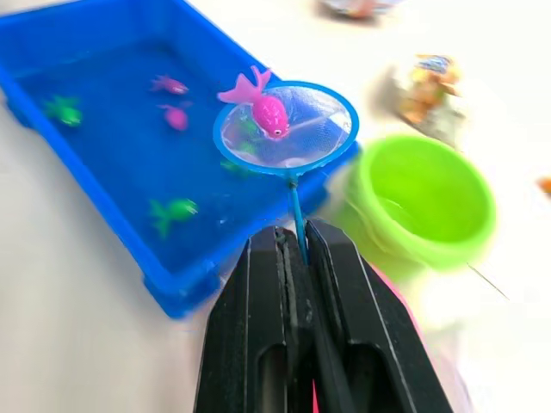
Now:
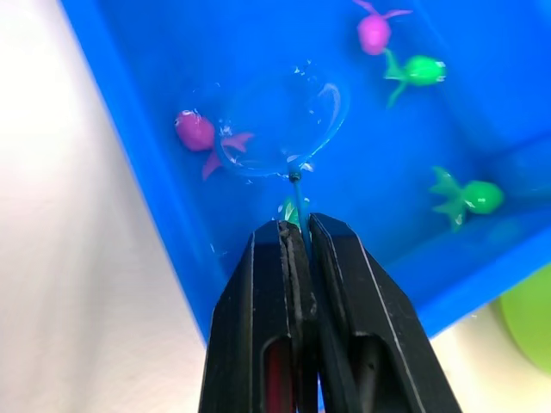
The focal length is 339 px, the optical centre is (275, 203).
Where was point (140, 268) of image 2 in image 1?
[118, 268]
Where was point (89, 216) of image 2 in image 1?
[80, 245]
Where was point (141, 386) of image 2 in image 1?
[128, 339]
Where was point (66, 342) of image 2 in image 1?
[74, 322]
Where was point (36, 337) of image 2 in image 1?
[53, 323]
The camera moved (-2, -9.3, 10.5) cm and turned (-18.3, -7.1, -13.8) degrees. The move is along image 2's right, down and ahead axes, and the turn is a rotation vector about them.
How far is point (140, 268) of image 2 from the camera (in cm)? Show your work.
In image 1: (118, 268)
Lens distortion: small
With the camera's turn undone = (118, 268) rotated by (18.3, 7.1, 13.8) degrees = (168, 126)
Parallax in y = 126 − 268 = -142 px
Pixels from centre = 126 − 203 = -77 px
Depth = (focal length × move down − pixels from centre × move ahead) / parallax = (339 × (-9.3) − (-77) × 10.5) / (-142) = (-3152.7 − (-808.5)) / (-142) = -2344.2 / (-142) = 16.5 cm
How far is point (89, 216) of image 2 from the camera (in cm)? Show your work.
In image 1: (80, 245)
Lens distortion: small
With the camera's turn undone = (80, 245) rotated by (18.3, 7.1, 13.8) degrees = (136, 95)
Parallax in y = 95 − 216 = -121 px
Pixels from centre = 95 − 203 = -108 px
Depth = (focal length × move down − pixels from centre × move ahead) / parallax = (339 × (-9.3) − (-108) × 10.5) / (-121) = (-3152.7 − (-1134)) / (-121) = -2018.7 / (-121) = 16.7 cm
